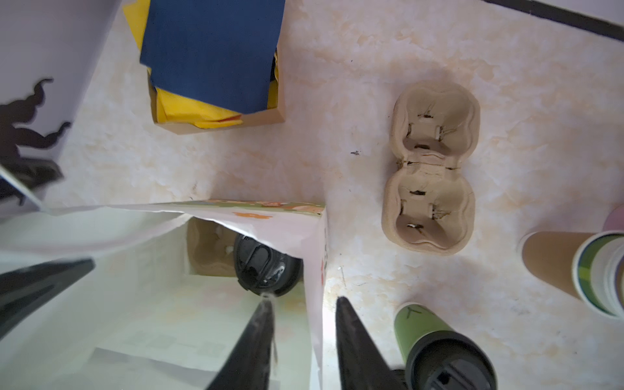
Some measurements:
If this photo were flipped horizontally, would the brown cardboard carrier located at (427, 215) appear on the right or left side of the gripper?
Left.
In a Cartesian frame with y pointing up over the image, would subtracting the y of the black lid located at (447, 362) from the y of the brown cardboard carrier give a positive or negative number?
Positive.
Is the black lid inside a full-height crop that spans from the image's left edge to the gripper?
No.
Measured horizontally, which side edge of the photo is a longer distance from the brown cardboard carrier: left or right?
Left.
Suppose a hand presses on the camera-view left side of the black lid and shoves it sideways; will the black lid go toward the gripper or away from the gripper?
Away from the gripper.
